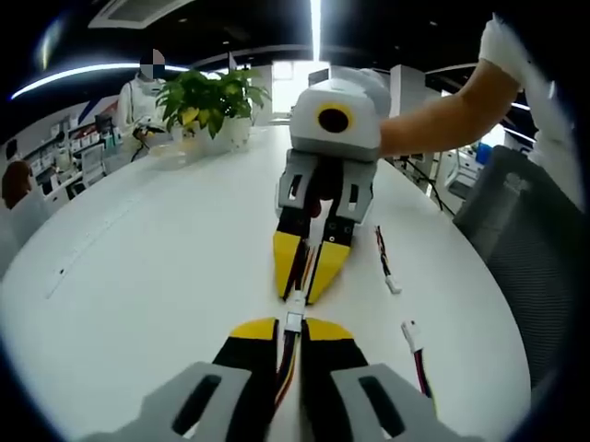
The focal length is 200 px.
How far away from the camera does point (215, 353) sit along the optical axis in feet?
0.33

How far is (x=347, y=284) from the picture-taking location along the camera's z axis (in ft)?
0.50

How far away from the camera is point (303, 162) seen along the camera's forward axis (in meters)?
0.17

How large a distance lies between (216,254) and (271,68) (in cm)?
591.8

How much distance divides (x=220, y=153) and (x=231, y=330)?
0.58 meters

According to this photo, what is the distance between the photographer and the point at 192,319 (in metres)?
0.12

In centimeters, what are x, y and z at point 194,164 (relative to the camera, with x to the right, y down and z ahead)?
(-28.0, -19.0, 49.0)

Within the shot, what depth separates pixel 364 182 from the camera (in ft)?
0.52

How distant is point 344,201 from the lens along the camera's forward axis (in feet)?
0.50

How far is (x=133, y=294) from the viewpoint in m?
0.13

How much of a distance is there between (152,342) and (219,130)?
56.8 centimetres

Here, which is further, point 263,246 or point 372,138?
point 263,246

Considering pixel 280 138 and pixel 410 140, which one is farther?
pixel 280 138

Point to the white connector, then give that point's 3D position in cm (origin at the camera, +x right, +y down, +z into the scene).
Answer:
(295, 312), at (0.2, 5.8, 12.7)

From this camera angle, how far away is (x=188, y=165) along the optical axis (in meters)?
0.49

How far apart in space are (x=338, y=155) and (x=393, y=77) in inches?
224.23

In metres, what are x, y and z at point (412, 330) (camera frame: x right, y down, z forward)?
(0.088, 0.073, 0.108)

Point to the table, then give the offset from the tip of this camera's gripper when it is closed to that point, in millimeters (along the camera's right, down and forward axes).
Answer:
(166, 249), offset (-138, -29, 60)

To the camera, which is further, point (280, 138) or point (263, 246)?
point (280, 138)
